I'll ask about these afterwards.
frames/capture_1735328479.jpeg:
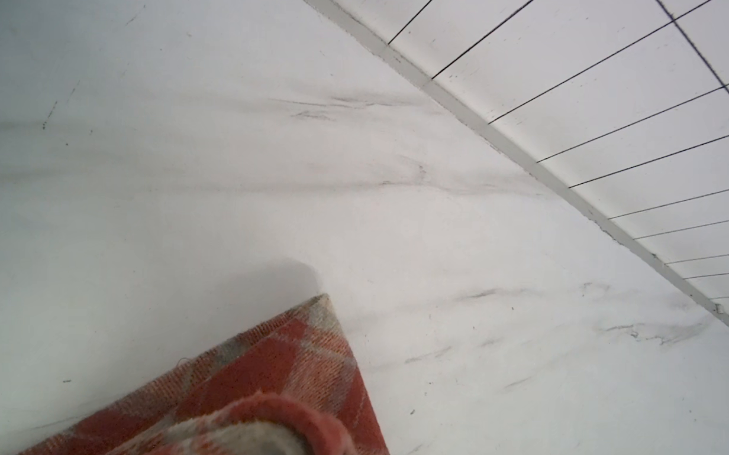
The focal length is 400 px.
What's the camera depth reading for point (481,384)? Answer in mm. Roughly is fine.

313

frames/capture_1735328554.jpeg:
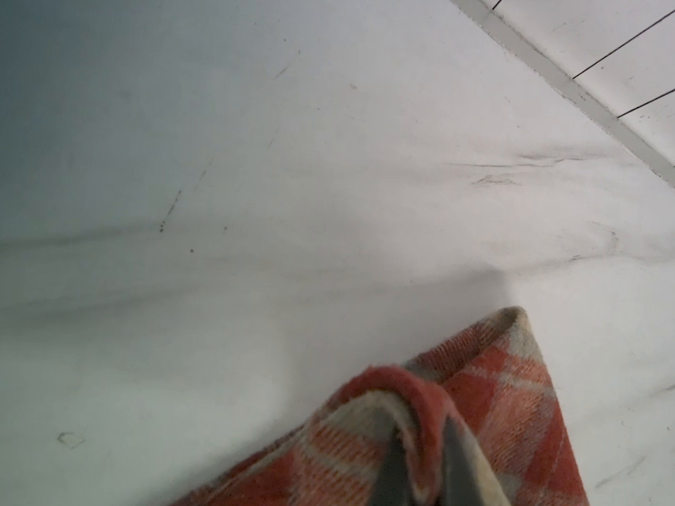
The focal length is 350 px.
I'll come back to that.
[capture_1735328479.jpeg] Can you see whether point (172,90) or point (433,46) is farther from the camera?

point (433,46)

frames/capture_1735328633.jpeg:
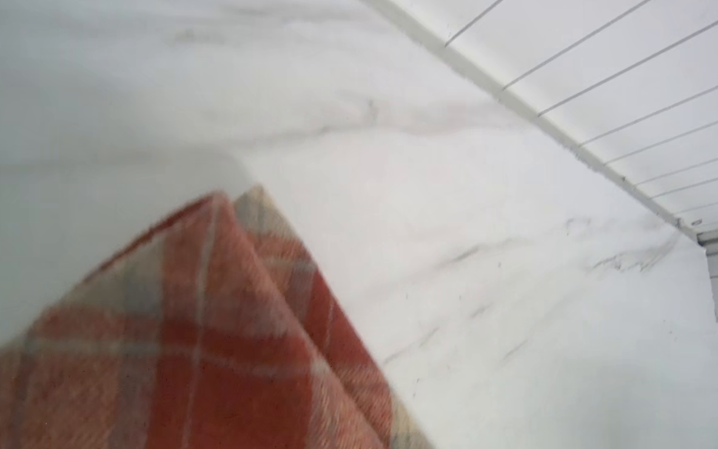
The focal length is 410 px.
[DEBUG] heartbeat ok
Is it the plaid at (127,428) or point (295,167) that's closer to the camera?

plaid at (127,428)

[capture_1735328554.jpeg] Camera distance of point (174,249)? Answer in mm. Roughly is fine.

140

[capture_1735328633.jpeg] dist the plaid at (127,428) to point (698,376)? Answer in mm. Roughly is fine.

618

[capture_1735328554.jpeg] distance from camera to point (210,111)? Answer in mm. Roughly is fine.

146

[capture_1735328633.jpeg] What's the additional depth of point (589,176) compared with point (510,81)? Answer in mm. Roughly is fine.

57

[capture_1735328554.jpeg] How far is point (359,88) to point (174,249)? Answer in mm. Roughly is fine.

99

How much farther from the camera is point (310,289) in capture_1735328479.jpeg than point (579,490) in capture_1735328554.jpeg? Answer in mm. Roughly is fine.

83

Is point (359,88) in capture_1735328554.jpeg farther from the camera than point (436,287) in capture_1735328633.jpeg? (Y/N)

N.

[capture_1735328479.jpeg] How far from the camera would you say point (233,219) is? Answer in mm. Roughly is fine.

219

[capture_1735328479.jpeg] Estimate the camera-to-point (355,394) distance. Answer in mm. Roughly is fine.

231

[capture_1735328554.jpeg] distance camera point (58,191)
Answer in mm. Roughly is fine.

134

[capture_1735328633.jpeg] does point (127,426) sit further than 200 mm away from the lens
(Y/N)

N.

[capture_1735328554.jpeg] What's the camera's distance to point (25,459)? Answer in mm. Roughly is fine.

128

